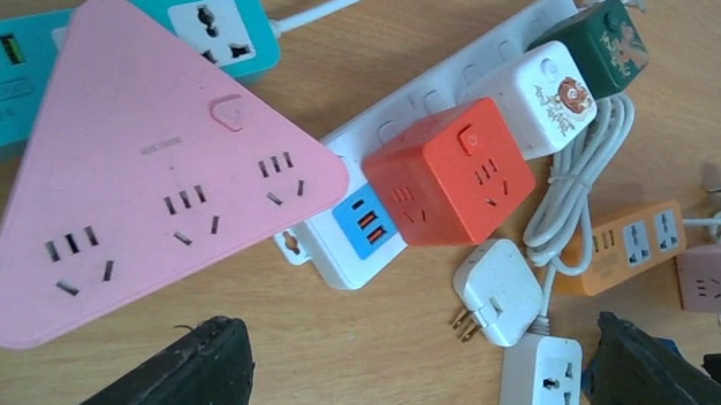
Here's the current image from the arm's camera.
Prompt: Hand placement for shoving the teal strip located at 191,24 away from the gripper: left or right side of it, from the camera's view?
Response: right

Prompt: Without any mirroring error, which side of the gripper does the loose white plug located at 498,292 show up on in the camera image, right or left?
Response: right

Prompt: Suppose you list the objects from nearest to farthest relative to the camera. Is the pink triangular socket located at 152,176 listed earlier than the green cube located at 610,43?
Response: yes

Prompt: Counting sideways only, which of the red cube located at 453,170 or the pink triangular socket located at 152,176 sits farther from the right side of the frame?
Response: the pink triangular socket

Prompt: If the green cube located at 610,43 slid sideways at a constant speed, which way, right or left, would get it out of the photo later?
Response: left

Prompt: To place a caption next to the loose white plug located at 498,292 inside the gap between the loose white plug located at 498,292 and the gripper, should it sit to the left or right of the loose white plug located at 498,292?
Response: left

